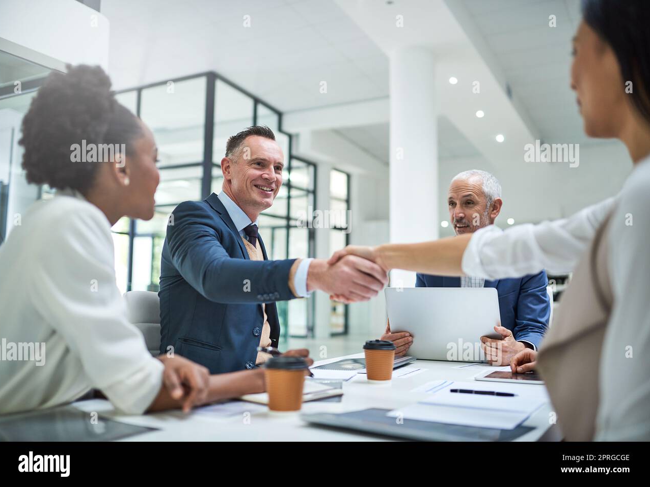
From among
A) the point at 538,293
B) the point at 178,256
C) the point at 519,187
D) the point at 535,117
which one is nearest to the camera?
the point at 178,256

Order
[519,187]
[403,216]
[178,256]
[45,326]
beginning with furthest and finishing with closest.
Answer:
[519,187], [403,216], [178,256], [45,326]

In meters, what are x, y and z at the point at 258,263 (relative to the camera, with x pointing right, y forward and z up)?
(-0.20, 1.44, -0.06)

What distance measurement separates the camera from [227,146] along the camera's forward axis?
96.1 inches

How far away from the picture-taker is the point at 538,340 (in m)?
2.02

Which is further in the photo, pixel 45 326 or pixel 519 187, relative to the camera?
pixel 519 187

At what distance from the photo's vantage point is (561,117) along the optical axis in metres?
8.82

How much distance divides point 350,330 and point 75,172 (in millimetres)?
11551

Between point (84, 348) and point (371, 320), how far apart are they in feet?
37.4

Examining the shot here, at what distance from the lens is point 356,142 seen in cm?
1095

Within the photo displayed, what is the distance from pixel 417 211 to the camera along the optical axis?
5225 mm

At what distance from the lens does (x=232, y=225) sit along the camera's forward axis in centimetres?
195

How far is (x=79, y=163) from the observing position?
1045 millimetres

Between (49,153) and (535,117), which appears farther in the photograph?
(535,117)

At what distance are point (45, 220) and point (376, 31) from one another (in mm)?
4834

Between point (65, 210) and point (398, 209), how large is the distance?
4.51 metres

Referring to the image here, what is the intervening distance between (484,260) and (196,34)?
6.05 meters

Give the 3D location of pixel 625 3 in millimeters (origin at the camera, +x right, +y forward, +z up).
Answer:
(467, 764, 373)

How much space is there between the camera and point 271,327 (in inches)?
79.6

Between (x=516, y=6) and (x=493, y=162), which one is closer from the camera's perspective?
(x=516, y=6)

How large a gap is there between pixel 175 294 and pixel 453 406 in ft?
3.52

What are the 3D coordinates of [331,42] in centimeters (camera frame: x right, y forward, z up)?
(9, 635, 260)

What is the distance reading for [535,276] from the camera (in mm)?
2326
